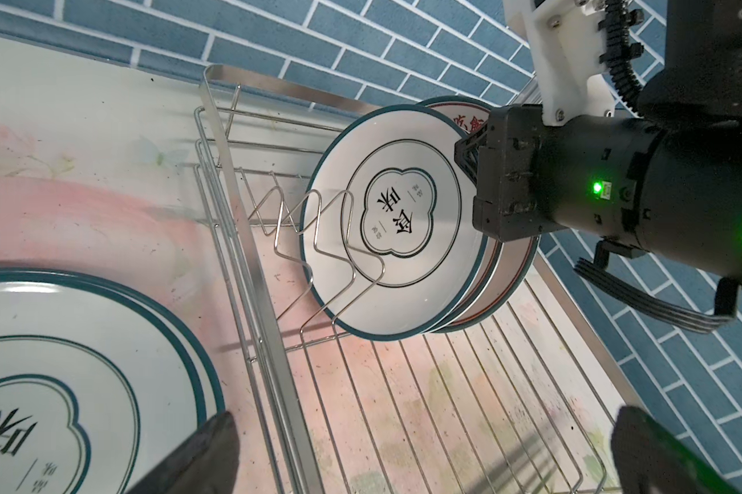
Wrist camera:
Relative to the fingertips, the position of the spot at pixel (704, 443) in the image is lower.
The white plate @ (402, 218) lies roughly 235 millimetres from the fingertips.
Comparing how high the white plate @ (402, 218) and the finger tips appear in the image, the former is higher.
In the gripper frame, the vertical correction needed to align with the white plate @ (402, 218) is 69 millimetres down.
